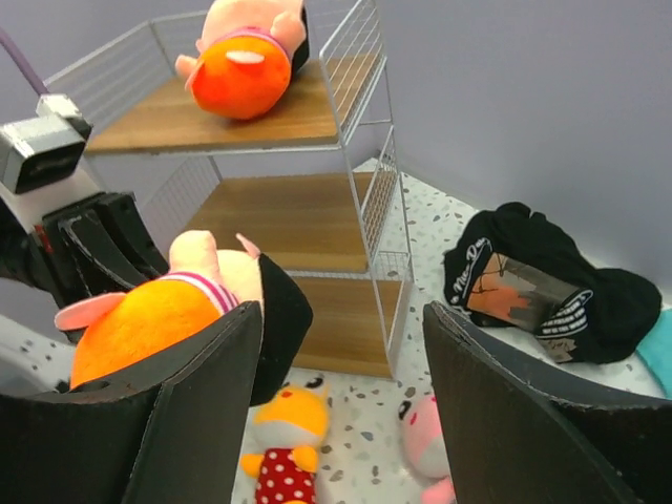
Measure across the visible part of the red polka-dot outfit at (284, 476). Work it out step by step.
Physical size: about 6.8 cm
Endpoints: (259, 476), (314, 476)
Size in pixels = 314 - 259 = 55 px
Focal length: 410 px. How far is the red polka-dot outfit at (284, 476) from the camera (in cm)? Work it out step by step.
Depth = focal length * physical size / size in pixels = 410 * 6.8 / 55 = 50.7 cm
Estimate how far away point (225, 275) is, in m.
0.239
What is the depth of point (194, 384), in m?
0.082
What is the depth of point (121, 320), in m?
0.177
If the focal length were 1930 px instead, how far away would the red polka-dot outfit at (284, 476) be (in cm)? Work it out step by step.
Depth = focal length * physical size / size in pixels = 1930 * 6.8 / 55 = 238.6 cm
